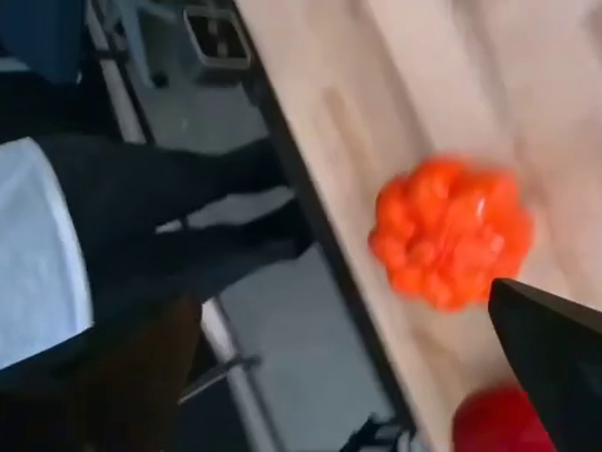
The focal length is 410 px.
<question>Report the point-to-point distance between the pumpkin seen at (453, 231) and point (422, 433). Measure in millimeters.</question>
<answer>182</answer>
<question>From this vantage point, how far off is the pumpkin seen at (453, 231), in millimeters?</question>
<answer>187</answer>
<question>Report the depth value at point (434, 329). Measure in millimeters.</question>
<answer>265</answer>
